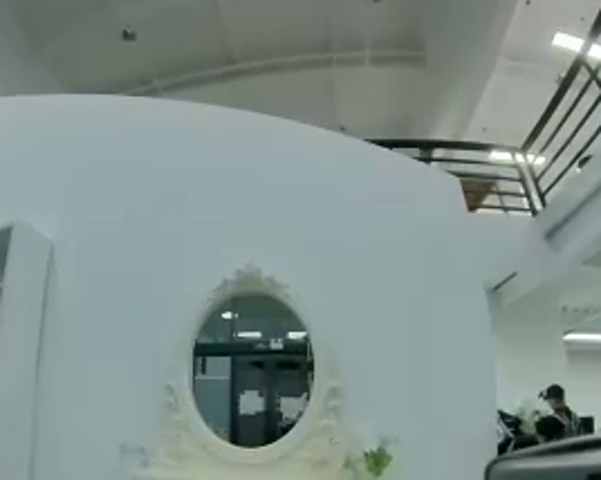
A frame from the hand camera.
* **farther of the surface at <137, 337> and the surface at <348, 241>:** the surface at <348, 241>
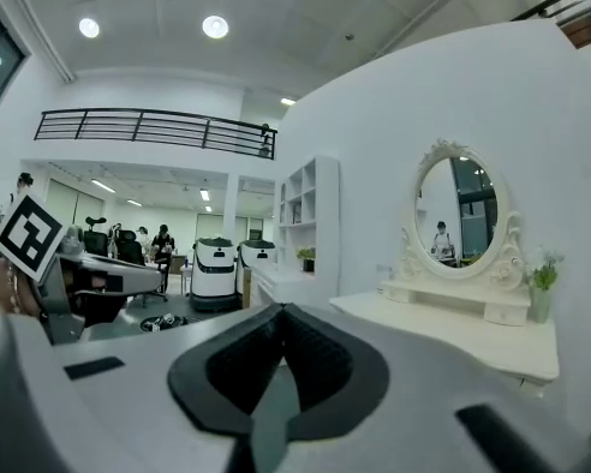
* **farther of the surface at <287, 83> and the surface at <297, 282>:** the surface at <287, 83>
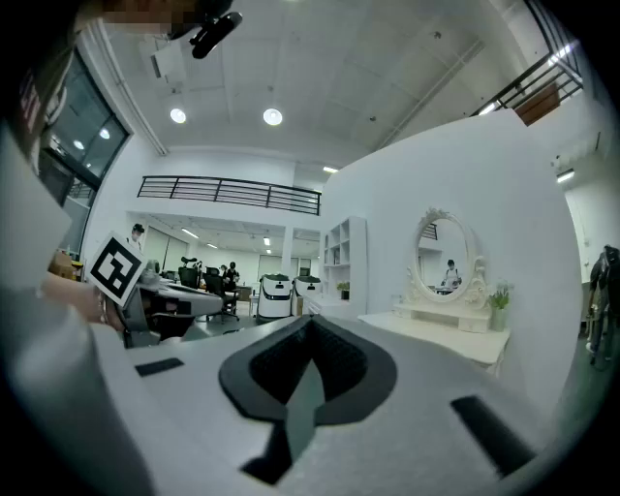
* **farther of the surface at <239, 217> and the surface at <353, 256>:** the surface at <239, 217>
